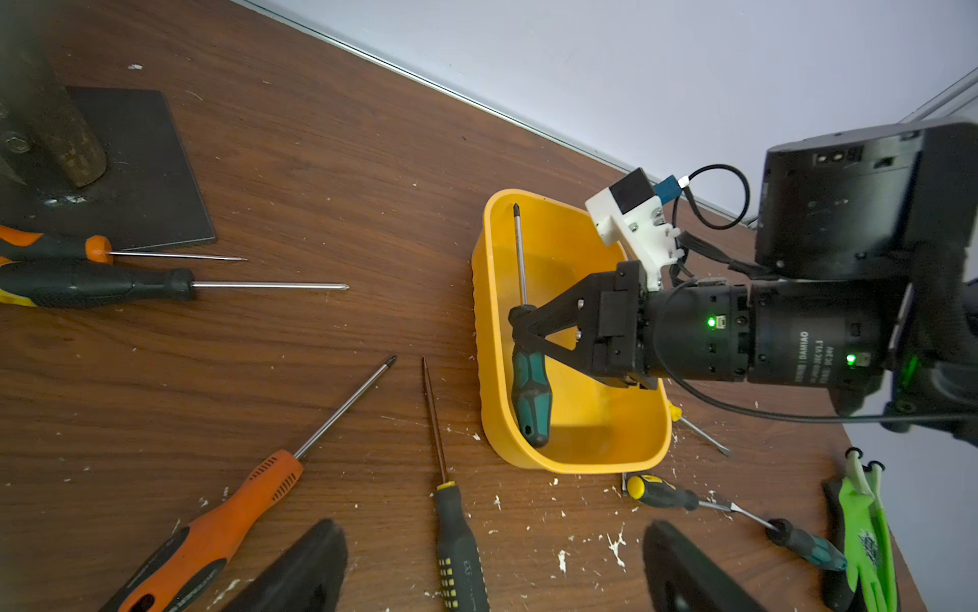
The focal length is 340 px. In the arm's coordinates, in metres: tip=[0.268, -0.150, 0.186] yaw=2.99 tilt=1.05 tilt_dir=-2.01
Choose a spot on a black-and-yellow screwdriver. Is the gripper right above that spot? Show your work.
Black-and-yellow screwdriver: pixel (457, 546)
Going straight down, the gripper lands at: (377, 532)
Gap right in the picture ≈ 0.049 m
Gap up in the picture ≈ -0.008 m
Picture right, in the arm's axes = (cos(yaw), sin(yaw)) = (cos(2.99), sin(2.99)) = (-0.989, 0.151)
Picture up, in the arm's axes = (-sin(yaw), cos(yaw)) = (-0.151, -0.989)
Move = gap right · picture right + gap up · picture up = 0.049 · (-0.989, 0.151) + (-0.008) · (-0.151, -0.989) = (-0.047, 0.015) m
Goal = tip + move = (0.268, -0.150) + (-0.047, 0.015) = (0.221, -0.135) m
Length of the move = √((-0.047)² + 0.015²) = 0.049 m
Lined up (within 0.02 m)? 0.049 ≥ 0.02, so no
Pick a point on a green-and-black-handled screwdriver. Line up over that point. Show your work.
Green-and-black-handled screwdriver: pixel (531, 391)
Going straight down, the gripper lands at: (377, 532)
Gap right in the picture ≈ 0.095 m
Gap up in the picture ≈ 0.088 m
Picture right, in the arm's axes = (cos(yaw), sin(yaw)) = (cos(2.99), sin(2.99)) = (-0.989, 0.151)
Picture up, in the arm's axes = (-sin(yaw), cos(yaw)) = (-0.151, -0.989)
Move = gap right · picture right + gap up · picture up = 0.095 · (-0.989, 0.151) + 0.088 · (-0.151, -0.989) = (-0.107, -0.073) m
Goal = tip + move = (0.268, -0.150) + (-0.107, -0.073) = (0.161, -0.223) m
Length of the move = √((-0.107)² + (-0.073)²) = 0.130 m
Already lined up (within 0.02 m)? 0.130 ≥ 0.02, so no
